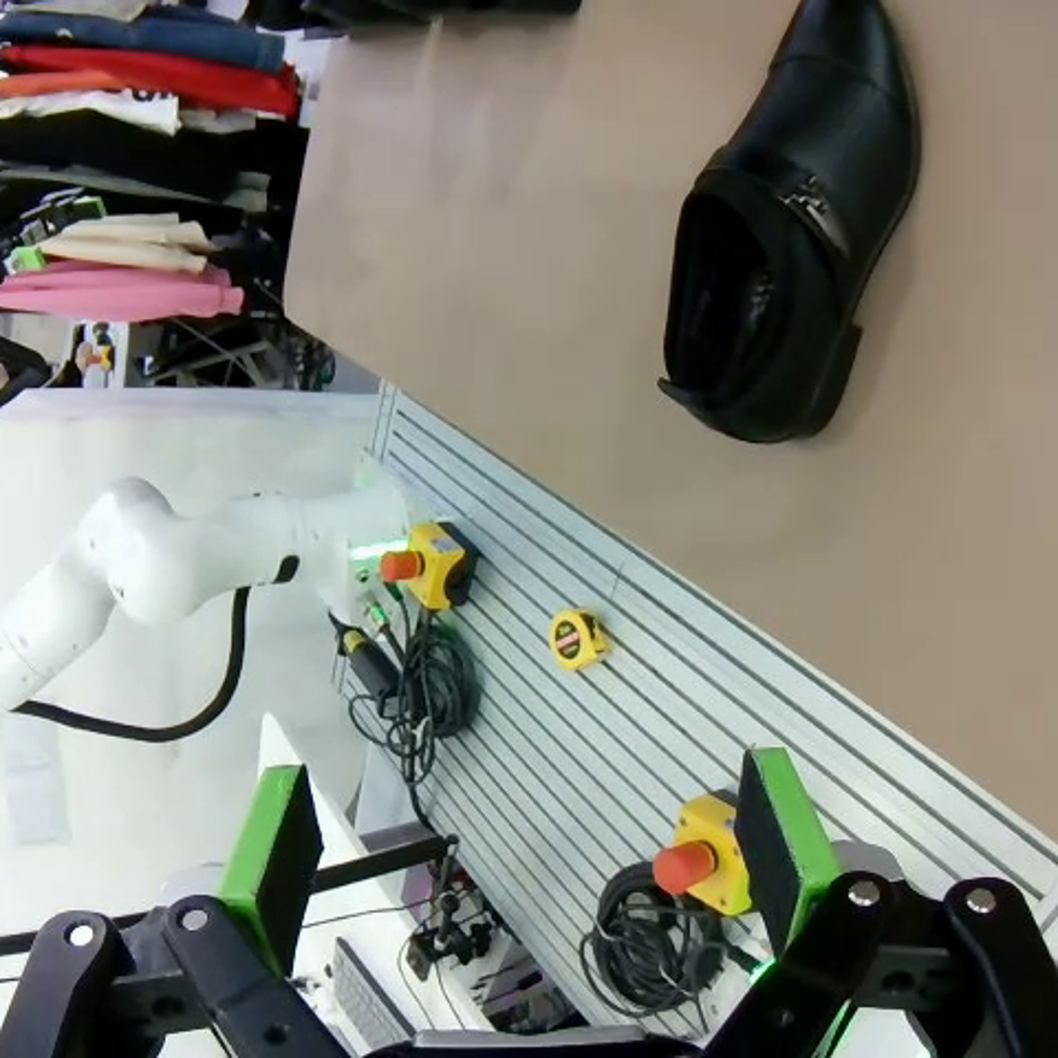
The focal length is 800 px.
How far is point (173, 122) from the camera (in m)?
1.474
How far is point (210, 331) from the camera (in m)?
3.404
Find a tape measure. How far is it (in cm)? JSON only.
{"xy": [578, 640], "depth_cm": 78.2}
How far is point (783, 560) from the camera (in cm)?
45.1
